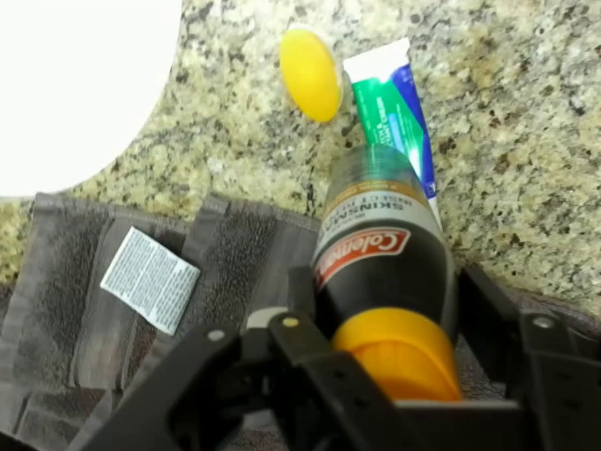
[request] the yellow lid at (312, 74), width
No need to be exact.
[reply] About 0.02 m, judging by the image.
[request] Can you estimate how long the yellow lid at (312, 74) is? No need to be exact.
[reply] Roughly 0.04 m.
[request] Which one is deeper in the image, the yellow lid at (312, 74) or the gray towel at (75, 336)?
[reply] I'd go with the gray towel.
